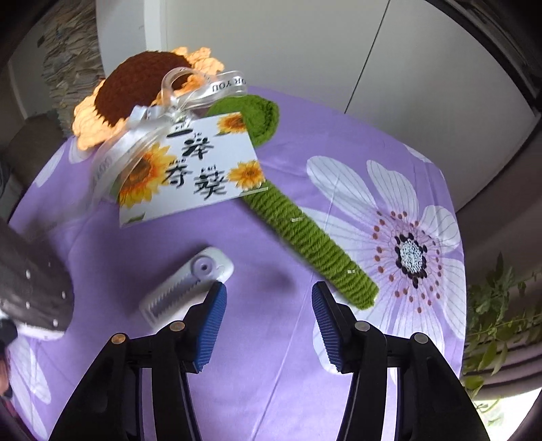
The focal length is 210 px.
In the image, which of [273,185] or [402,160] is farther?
[402,160]

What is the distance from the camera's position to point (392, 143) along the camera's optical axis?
0.849ft

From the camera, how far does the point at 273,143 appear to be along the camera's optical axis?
208 mm

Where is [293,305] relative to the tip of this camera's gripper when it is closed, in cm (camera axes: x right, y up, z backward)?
(1.5, -1.4, -0.7)

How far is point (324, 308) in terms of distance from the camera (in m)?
0.10

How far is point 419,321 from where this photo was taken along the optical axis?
0.14 meters

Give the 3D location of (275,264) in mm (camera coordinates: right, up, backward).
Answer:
(4, -23, -149)

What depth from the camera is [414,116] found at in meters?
0.37

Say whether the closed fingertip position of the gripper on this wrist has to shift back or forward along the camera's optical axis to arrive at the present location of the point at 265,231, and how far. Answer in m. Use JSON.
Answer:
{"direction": "forward", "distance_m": 0.030}

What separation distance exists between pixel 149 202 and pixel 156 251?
0.122 ft

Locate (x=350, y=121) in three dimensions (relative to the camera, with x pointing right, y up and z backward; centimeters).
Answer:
(12.1, 16.4, -26.3)

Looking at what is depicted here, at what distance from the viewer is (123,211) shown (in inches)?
4.83

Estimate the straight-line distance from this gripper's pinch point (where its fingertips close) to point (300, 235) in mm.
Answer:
40

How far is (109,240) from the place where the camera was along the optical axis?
13.4 centimetres

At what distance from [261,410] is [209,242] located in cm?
12.5

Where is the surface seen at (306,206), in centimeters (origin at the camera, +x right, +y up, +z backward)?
(3.2, 2.1, -17.5)

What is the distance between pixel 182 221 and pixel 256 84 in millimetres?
477

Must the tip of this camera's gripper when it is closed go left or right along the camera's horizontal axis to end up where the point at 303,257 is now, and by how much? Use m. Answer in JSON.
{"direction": "right", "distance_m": 0.024}

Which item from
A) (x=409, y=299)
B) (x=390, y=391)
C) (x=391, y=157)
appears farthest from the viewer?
(x=391, y=157)

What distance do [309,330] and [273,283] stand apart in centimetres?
4.2

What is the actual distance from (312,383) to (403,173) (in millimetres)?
260

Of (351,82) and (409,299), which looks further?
(351,82)

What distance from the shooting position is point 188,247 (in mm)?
144

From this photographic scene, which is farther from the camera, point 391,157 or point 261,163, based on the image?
point 391,157

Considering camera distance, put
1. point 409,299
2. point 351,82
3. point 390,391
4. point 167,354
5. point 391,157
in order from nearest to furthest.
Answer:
point 167,354 < point 390,391 < point 409,299 < point 391,157 < point 351,82

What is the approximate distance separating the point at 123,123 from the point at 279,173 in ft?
0.57

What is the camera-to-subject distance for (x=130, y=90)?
5.66 inches
